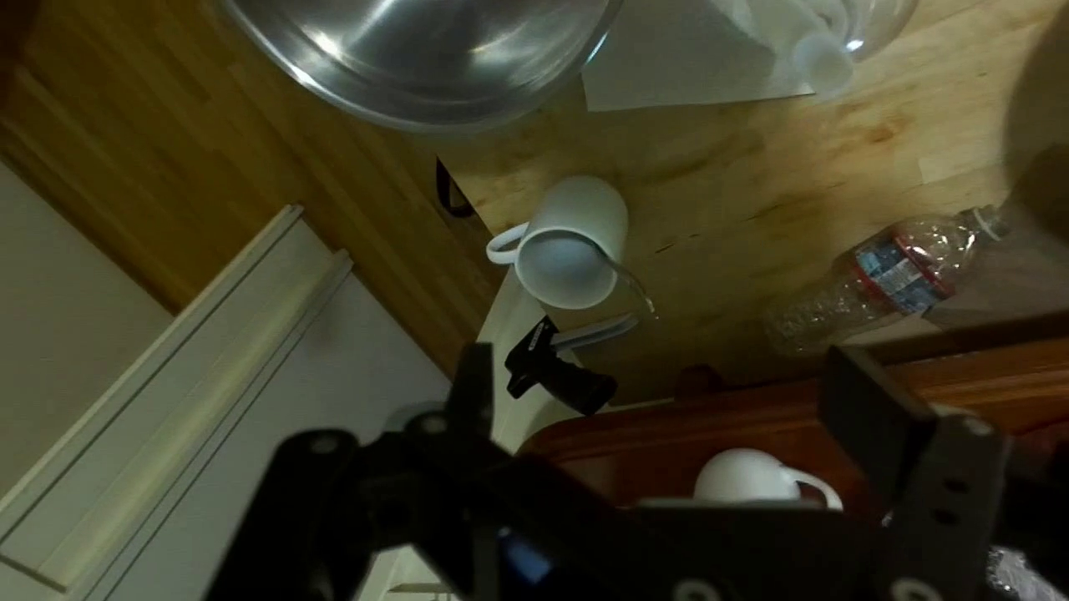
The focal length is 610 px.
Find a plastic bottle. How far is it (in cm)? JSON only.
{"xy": [906, 272], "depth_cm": 46.2}
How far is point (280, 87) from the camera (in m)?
1.603
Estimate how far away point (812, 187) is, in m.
0.487
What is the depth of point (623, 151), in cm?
50.5
